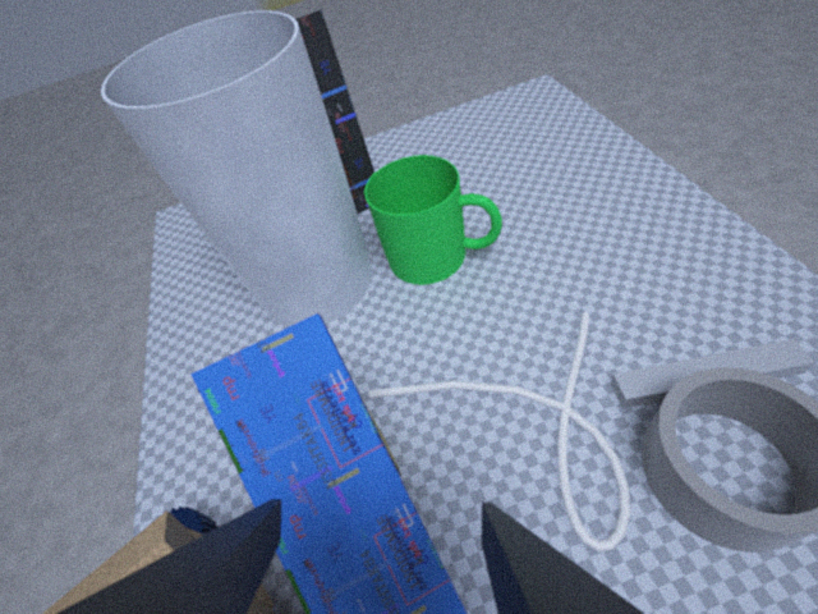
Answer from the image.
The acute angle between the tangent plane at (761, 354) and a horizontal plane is 0 degrees.
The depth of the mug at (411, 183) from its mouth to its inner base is 8 centimeters.
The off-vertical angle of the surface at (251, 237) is 2 degrees.
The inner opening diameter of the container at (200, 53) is 12 centimeters.
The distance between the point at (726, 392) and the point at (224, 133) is 34 centimeters.
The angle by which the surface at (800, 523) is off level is 0 degrees.
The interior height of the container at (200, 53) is 22 centimeters.
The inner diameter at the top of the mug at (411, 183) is 8 centimeters.
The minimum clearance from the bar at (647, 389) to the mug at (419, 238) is 15 centimeters.
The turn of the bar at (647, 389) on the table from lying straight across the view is 7 degrees.
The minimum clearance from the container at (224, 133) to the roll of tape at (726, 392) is 25 centimeters.
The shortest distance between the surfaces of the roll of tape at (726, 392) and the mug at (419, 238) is 18 centimeters.
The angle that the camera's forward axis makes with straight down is 40 degrees.
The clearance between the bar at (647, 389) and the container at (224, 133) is 22 centimeters.
